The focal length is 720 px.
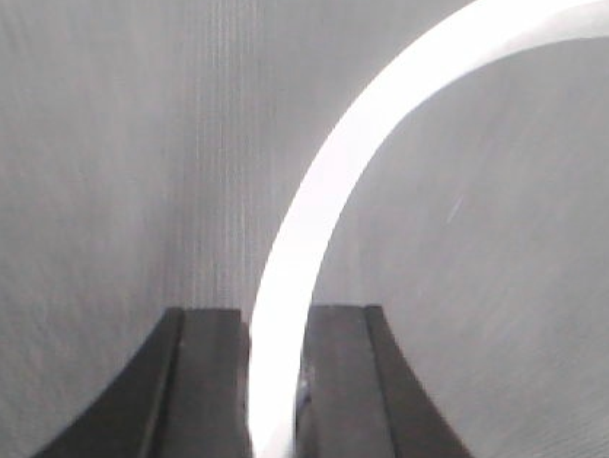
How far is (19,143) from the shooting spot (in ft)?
0.753

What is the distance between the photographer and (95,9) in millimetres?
247

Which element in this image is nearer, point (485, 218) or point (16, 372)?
point (16, 372)

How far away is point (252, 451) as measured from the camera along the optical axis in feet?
0.298

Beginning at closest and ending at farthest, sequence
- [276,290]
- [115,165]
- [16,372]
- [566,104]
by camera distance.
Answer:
[276,290], [16,372], [115,165], [566,104]

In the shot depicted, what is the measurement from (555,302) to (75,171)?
0.512 feet

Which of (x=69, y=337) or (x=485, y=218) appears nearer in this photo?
(x=69, y=337)

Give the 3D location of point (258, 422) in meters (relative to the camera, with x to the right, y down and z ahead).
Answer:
(-0.006, 0.025, 0.098)

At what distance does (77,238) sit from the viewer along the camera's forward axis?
222 millimetres

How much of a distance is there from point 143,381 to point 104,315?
0.134 m

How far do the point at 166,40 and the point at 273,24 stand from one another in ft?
0.127

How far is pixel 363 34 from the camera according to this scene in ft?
0.837

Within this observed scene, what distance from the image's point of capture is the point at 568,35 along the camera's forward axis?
0.389 feet

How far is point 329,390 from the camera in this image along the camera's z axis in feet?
0.302

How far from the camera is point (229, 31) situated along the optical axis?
250mm

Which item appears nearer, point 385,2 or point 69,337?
point 69,337

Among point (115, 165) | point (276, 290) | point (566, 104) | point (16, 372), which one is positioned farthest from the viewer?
point (566, 104)

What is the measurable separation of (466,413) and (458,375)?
10 millimetres

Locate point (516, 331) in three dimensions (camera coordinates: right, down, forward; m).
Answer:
(0.063, 0.030, 0.226)

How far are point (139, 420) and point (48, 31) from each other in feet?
0.650

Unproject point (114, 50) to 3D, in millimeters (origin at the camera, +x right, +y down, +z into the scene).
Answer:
(-66, -62, 243)

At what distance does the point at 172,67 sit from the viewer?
243 mm

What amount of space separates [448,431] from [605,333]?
16.3 cm
